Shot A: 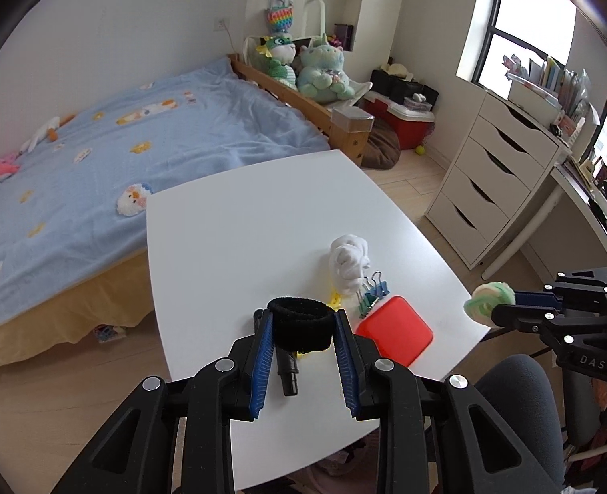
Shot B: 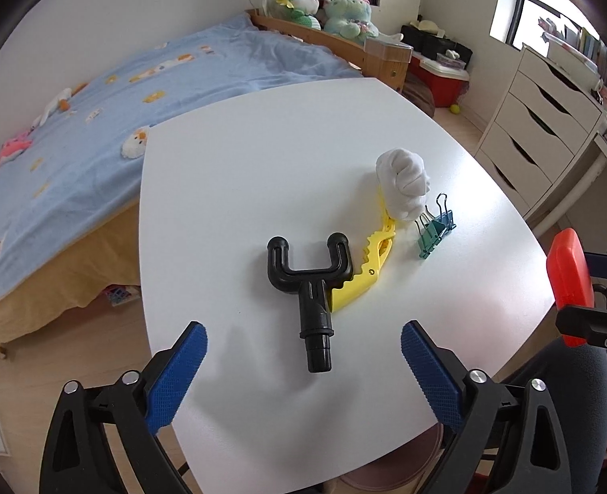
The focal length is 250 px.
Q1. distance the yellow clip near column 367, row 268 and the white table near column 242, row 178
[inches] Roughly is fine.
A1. Roughly 5 in.

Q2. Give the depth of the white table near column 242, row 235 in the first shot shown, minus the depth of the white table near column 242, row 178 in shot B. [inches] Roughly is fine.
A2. 4 in.

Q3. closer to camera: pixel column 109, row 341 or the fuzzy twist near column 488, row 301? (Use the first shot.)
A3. The fuzzy twist near column 488, row 301.

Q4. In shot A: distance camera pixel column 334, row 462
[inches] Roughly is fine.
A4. Roughly 17 in.

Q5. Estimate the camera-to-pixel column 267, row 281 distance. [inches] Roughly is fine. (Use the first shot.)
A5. Roughly 10 in.

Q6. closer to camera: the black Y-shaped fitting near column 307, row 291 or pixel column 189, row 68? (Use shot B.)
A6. The black Y-shaped fitting near column 307, row 291.

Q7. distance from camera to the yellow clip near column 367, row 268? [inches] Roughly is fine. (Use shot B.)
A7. Roughly 5 in.

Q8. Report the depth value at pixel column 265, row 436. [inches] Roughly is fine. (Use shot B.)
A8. Roughly 4 in.

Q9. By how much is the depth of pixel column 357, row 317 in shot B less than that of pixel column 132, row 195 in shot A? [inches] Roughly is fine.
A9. 10 in.

